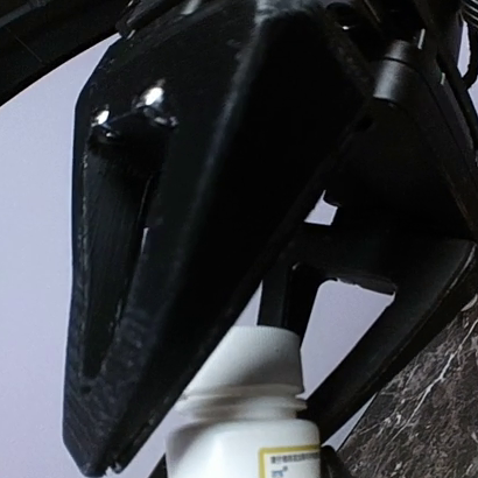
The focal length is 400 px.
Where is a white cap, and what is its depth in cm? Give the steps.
Pixel: (257, 356)
Opposite edges: (242, 326), (243, 387)
Size in the image = √((243 - 242)² + (387 - 326)²) = 61 px
Actual size ≈ 1.2 cm
Depth = focal length × actual size / size in the image = 400 × 1.2 / 61 = 7.9 cm
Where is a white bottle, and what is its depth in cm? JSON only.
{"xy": [244, 464], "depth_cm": 6.5}
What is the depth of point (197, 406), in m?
0.073
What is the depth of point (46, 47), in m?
2.259
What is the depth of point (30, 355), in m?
0.590
